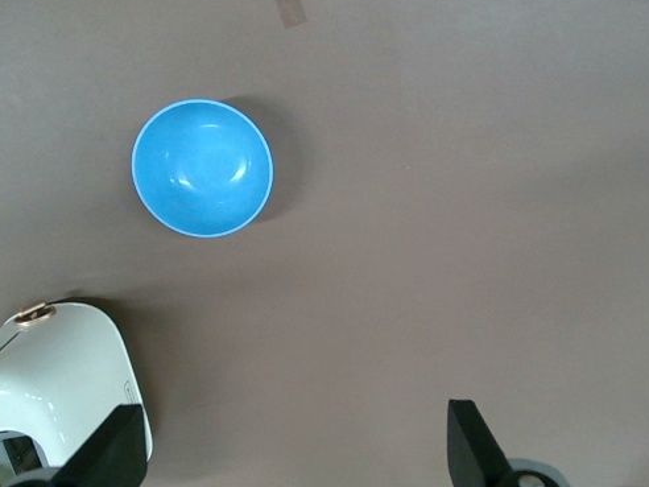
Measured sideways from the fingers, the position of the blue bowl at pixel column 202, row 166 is 12.4 cm to the left.
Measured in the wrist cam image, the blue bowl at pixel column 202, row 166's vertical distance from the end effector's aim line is 8.3 cm up.
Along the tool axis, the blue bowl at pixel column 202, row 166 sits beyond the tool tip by 37.5 cm.
